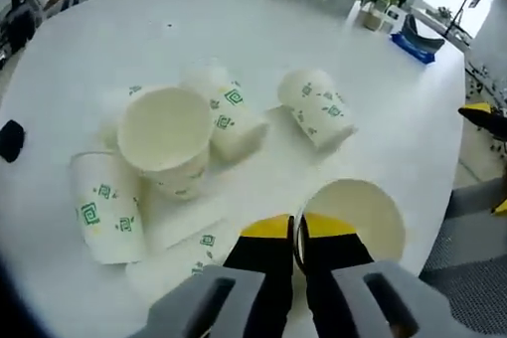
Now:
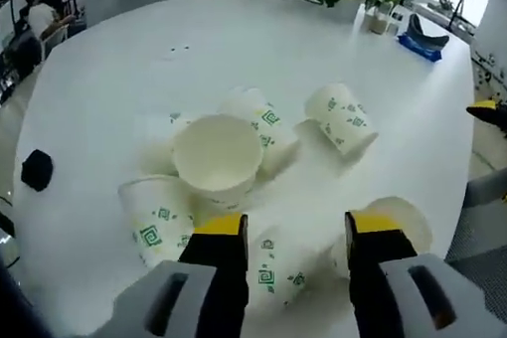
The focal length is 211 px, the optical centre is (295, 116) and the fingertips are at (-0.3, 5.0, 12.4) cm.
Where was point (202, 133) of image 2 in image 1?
[152, 106]
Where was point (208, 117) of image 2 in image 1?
[162, 90]
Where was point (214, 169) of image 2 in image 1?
[159, 147]
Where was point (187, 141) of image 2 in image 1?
[135, 114]
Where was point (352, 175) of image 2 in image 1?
[323, 170]
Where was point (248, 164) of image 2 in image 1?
[194, 143]
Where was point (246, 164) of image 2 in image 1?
[192, 143]
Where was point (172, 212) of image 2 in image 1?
[113, 190]
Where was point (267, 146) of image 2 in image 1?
[226, 128]
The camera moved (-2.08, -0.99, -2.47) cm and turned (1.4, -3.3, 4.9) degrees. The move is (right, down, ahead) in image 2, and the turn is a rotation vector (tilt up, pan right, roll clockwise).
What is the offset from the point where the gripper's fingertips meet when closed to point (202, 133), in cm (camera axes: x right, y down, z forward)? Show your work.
In image 1: (152, 106)
Lens distortion: too large to triangulate
Depth ≈ 16.0 cm
Right of the camera ≈ -7.6 cm
Down from the camera ≈ 1.4 cm
Offset = (right, down, depth) - fingertips = (-7.6, 1.4, 16.0) - (-0.3, 5.0, 12.4) = (-7.3, -3.6, 3.6) cm
Between the fingers? no
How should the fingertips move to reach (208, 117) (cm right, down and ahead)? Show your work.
In image 1: (162, 90)
Lens distortion: too large to triangulate
Depth ≈ 17.0 cm
Right of the camera ≈ -7.4 cm
Down from the camera ≈ 0.1 cm
Offset = (right, down, depth) - fingertips = (-7.4, 0.1, 17.0) - (-0.3, 5.0, 12.4) = (-7.1, -4.9, 4.6) cm
Between the fingers? no
